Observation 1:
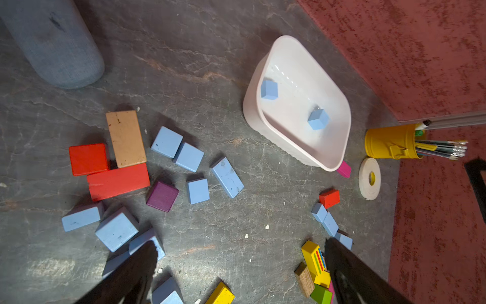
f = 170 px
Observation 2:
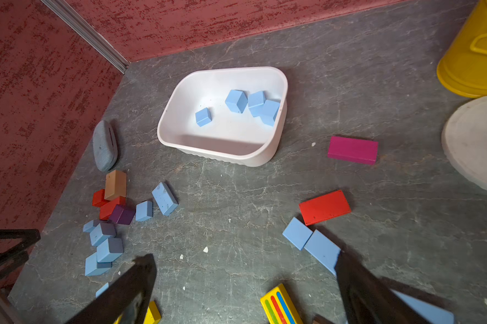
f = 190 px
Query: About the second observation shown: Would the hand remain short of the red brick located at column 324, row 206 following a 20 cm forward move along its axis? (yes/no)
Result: No
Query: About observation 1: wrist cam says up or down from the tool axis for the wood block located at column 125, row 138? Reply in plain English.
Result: It has to go up to point at the wood block located at column 125, row 138.
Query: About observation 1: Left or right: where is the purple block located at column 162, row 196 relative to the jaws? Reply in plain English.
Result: Pretty sure it's left.
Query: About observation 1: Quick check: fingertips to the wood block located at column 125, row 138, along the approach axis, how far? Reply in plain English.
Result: About 12.0 cm.
